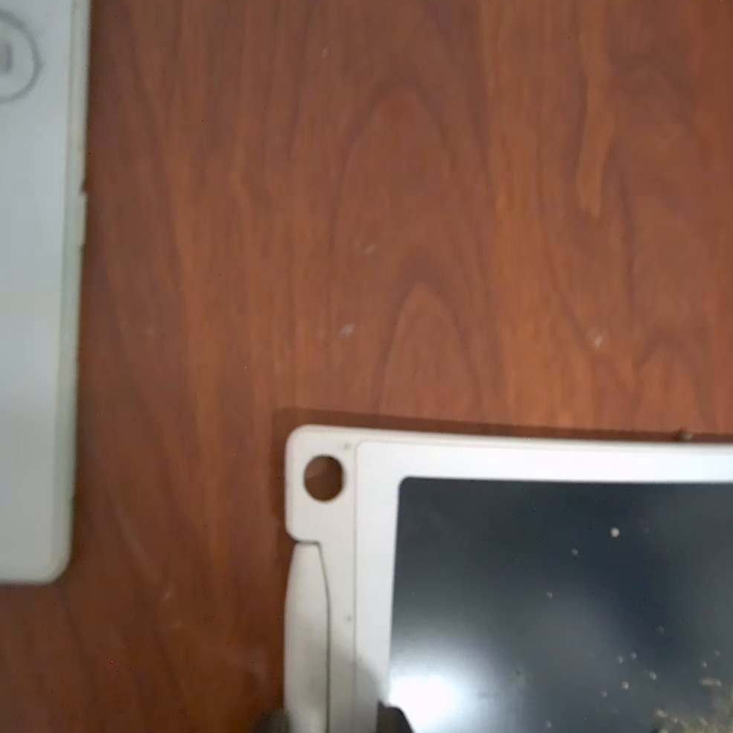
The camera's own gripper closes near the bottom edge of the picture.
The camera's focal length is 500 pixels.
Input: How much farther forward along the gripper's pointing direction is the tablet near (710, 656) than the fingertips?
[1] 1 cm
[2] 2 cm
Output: [2]
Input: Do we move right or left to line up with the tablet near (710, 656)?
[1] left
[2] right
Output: [2]
